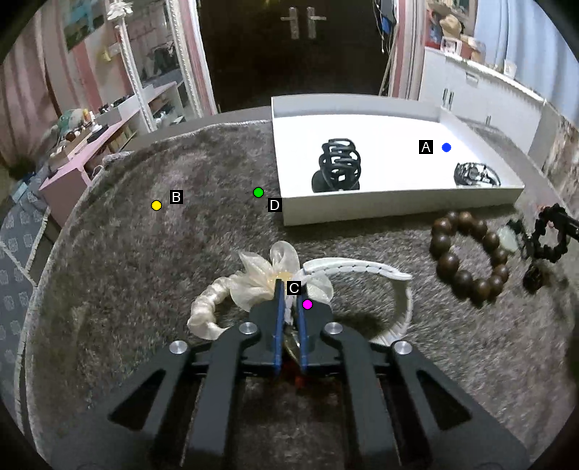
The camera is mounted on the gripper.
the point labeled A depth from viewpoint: 0.27 meters
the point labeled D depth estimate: 0.22 meters
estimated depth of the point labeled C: 0.10 meters
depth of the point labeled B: 0.22 meters
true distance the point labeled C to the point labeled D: 0.15 meters
